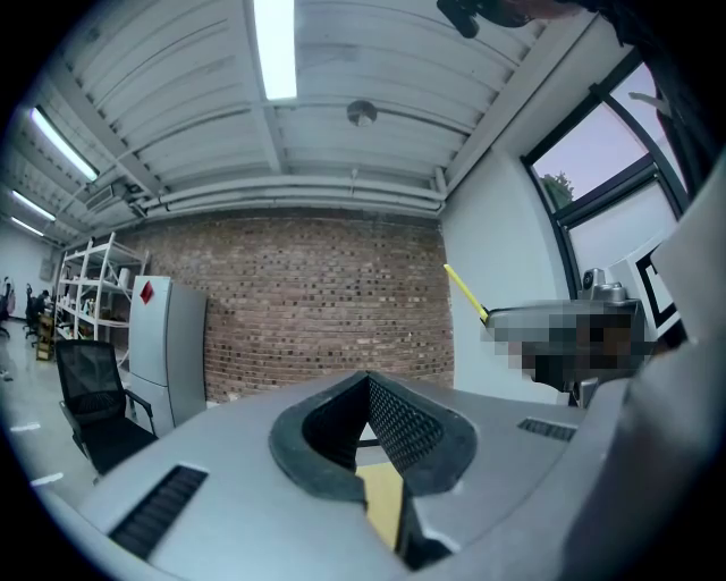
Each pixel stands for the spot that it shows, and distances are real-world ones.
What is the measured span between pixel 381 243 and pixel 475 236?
95.2cm

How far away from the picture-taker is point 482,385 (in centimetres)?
123.3

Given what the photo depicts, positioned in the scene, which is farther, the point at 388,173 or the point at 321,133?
the point at 388,173

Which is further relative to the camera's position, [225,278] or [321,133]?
[225,278]

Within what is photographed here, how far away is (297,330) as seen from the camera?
1493 mm

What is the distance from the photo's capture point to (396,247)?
183.1cm

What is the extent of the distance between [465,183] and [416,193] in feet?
1.886

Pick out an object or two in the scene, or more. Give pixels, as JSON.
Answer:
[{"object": "knife", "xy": [464, 292]}]

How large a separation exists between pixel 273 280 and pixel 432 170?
206.7 cm

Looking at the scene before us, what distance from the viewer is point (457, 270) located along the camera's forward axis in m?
1.715

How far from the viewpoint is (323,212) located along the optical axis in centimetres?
177.5

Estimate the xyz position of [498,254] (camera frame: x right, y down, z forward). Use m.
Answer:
(1.075, -0.273, 1.180)

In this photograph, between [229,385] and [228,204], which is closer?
[229,385]

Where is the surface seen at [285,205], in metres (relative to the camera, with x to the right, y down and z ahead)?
(-0.900, -0.915, 1.693)

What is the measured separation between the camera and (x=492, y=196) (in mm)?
1174

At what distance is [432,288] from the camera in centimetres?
180.5

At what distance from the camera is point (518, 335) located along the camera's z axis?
0.376ft

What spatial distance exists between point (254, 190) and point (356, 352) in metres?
1.884
